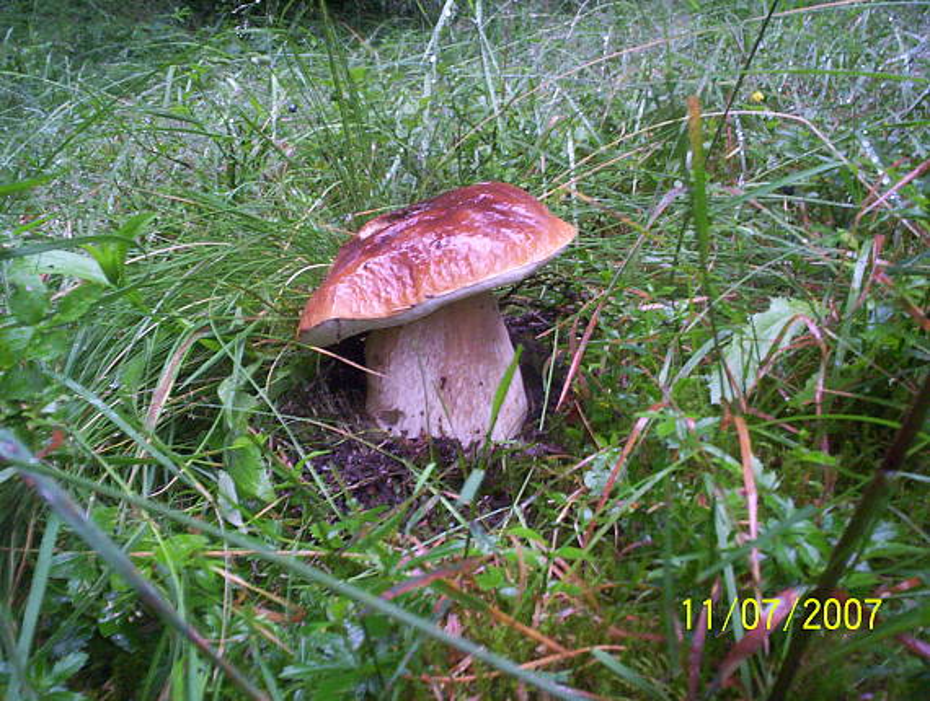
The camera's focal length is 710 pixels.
### Quick check: width of the mushroom (inches)? Number only.
5.2

### Quick check: width of the white mushroom stem at pixel (446, 374) (inches)? Number only.
2.8

### Depth comparison between the white mushroom stem at pixel (446, 374) and the brown mushroom cap at pixel (433, 258): which is farther?
white mushroom stem

### what is distance between the leaf at pixel (756, 348) and the mushroom at pixel (436, 307)
Answer in inches. Number only.
5.6

